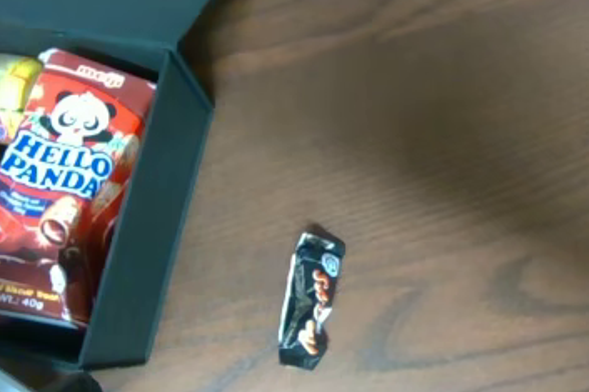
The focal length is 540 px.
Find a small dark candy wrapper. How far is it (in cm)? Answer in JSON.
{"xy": [311, 299], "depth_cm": 33.3}
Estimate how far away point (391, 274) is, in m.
0.359
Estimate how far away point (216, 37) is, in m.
0.397
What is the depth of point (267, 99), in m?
0.386
